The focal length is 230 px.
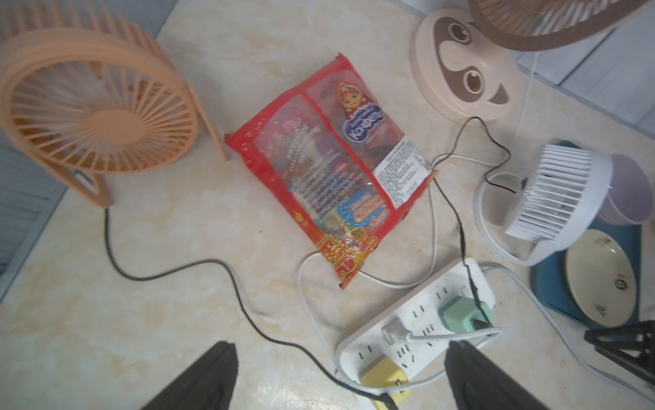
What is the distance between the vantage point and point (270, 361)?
268mm

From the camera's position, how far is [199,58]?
32.2cm

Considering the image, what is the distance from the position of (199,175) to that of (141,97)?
106 millimetres

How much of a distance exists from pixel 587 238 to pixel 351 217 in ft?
1.463

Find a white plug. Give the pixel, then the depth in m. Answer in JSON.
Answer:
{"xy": [393, 328], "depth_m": 0.271}

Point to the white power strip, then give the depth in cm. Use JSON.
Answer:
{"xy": [425, 312], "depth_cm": 29.5}

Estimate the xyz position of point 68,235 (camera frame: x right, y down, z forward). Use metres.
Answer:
(-0.286, 0.024, 0.248)

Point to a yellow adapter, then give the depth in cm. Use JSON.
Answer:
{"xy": [382, 377], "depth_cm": 23.6}

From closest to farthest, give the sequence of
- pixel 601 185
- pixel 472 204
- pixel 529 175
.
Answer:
pixel 601 185 → pixel 529 175 → pixel 472 204

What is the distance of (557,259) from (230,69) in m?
0.591

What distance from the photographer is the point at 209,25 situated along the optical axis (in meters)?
0.334

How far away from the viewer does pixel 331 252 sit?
278mm

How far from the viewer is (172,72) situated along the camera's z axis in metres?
0.201

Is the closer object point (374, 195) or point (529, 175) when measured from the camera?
point (374, 195)

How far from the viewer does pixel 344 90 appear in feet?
0.981

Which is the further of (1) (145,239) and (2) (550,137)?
(2) (550,137)

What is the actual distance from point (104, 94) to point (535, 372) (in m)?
0.599

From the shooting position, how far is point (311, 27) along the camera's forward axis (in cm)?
37.3

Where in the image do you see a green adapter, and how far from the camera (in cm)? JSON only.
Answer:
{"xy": [461, 314], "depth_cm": 26.7}

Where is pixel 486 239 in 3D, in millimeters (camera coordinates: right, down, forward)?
(248, 42, 368)

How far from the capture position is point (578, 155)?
283 millimetres
